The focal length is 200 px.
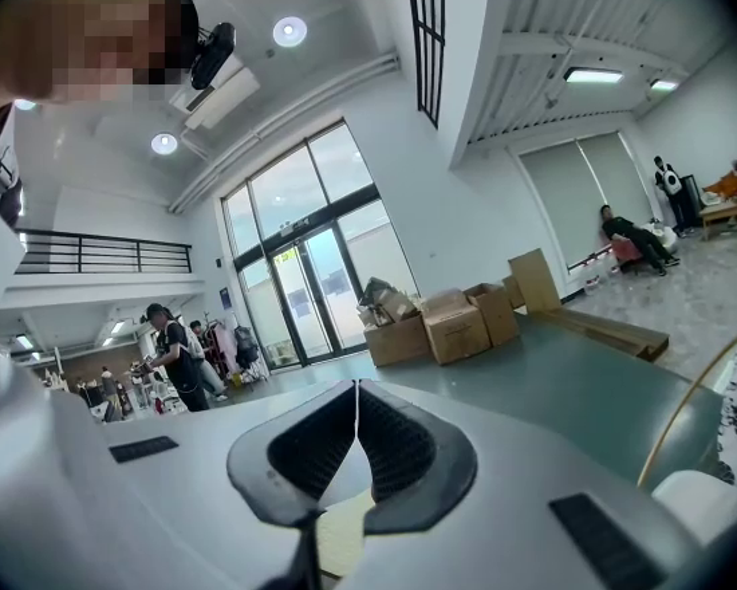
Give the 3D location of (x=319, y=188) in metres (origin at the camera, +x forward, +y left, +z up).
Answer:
(3.530, 0.927, 2.051)

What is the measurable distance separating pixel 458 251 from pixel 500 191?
121.2 cm

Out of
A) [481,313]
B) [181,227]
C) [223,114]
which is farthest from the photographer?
[181,227]

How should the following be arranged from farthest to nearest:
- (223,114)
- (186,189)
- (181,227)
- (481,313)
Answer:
(181,227)
(186,189)
(223,114)
(481,313)

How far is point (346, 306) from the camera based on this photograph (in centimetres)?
365.6

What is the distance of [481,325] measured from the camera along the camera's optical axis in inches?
77.03

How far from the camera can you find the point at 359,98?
2.940 m

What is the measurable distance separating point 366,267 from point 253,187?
325.1 cm

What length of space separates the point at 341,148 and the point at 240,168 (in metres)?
2.258

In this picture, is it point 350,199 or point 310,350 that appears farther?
point 310,350

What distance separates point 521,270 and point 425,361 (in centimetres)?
200.2

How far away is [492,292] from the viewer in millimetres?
1931

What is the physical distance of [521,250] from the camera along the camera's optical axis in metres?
2.709

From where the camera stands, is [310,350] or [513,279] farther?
[310,350]

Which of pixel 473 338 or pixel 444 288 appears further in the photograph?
pixel 444 288

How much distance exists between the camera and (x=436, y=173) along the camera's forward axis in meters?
2.851

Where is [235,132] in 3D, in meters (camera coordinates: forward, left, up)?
(3.244, 3.001, 3.697)

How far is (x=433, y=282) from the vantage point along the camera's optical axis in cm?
306.8

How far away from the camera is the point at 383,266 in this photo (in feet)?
11.284

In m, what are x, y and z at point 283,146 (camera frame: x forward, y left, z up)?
(3.422, 1.757, 3.104)

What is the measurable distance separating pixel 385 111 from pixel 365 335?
152.46 inches

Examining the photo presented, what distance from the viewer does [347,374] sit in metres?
2.784

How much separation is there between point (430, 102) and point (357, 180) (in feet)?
5.930
